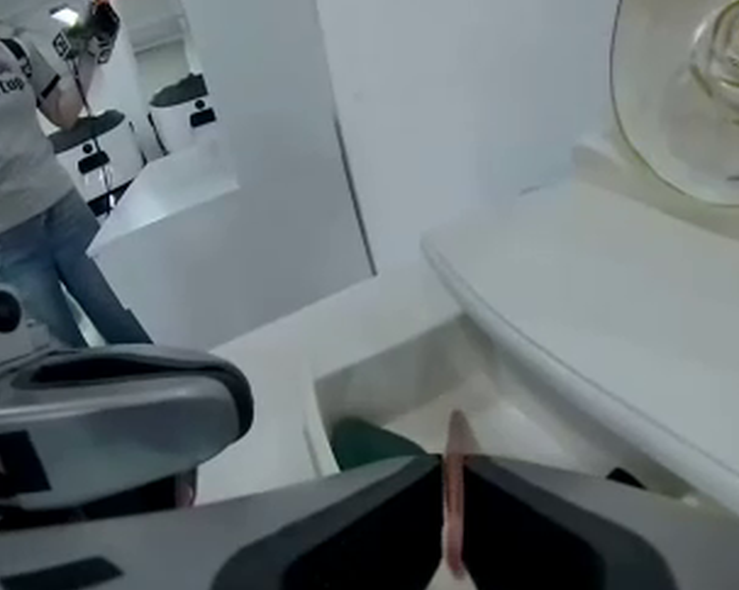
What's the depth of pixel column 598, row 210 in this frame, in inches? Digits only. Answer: 7.0
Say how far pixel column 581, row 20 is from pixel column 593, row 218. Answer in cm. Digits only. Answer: 13.7
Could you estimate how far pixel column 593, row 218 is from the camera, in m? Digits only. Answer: 0.174
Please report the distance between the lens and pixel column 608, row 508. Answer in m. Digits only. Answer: 0.064
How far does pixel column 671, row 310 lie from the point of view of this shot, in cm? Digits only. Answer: 11.2
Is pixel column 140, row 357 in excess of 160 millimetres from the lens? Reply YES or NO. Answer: NO.
